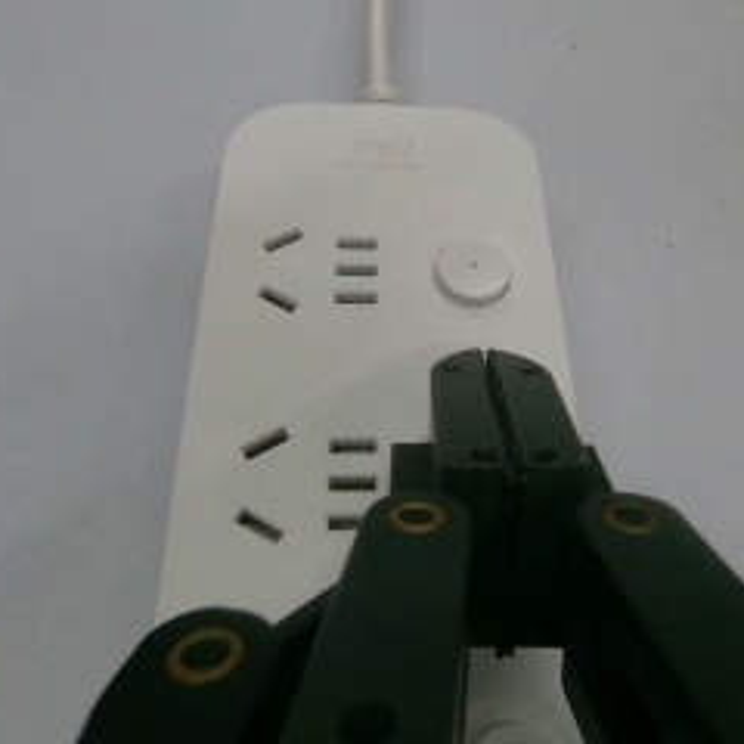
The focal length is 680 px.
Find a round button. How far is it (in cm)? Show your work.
Pixel: (475, 271)
Edges: (435, 272), (509, 272)
Size in pixels = 509 - 435 = 74 px
Actual size ≈ 1.4 cm
Distance from the camera = focal length × actual size / size in pixels = 680 × 1.4 / 74 = 12.9 cm
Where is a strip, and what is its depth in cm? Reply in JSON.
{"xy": [286, 358], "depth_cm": 11.8}
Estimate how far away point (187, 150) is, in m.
0.180
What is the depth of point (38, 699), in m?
0.117
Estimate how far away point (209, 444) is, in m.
0.109
